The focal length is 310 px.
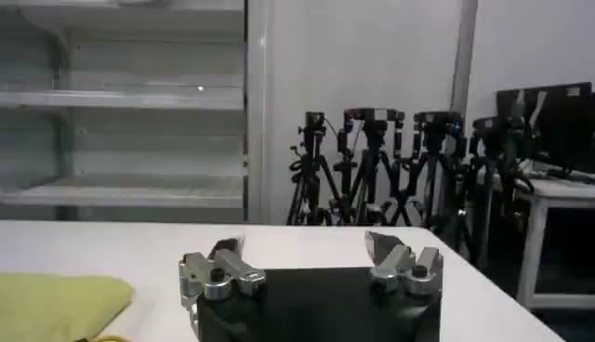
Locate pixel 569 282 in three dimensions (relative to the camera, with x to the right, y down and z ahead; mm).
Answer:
(1293, 506, 1469)

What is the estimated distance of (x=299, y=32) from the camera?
160.3 cm

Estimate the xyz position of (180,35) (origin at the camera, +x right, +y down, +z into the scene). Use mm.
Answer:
(-545, -638, 1384)

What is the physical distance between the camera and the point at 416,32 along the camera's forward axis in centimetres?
165.4

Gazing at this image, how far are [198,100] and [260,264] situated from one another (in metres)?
0.785

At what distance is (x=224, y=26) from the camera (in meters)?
1.268

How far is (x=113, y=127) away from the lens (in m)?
1.460

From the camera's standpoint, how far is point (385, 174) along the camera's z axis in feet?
4.994

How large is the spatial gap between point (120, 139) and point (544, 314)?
2.211 meters

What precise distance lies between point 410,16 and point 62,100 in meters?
1.642

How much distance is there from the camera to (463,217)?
1163mm

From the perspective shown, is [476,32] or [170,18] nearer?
[170,18]

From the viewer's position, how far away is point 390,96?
169.9cm

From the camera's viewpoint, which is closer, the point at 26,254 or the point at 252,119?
the point at 26,254

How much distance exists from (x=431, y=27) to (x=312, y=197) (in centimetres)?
120.9

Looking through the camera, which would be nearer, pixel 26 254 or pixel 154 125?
pixel 26 254

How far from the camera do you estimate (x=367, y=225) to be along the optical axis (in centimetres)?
131.4
